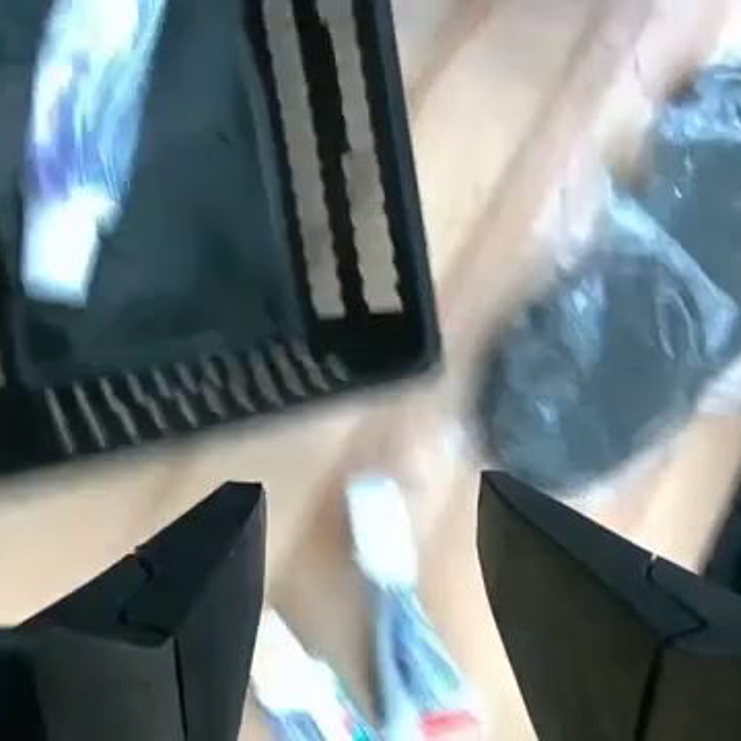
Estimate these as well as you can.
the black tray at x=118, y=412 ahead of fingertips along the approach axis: 60 millimetres
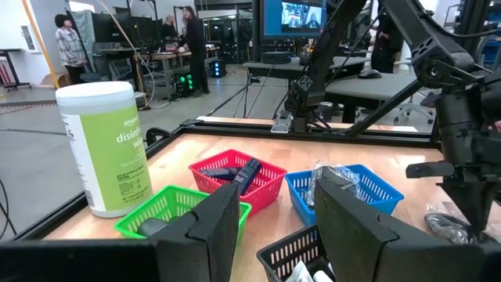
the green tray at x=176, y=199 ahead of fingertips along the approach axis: 276 millimetres
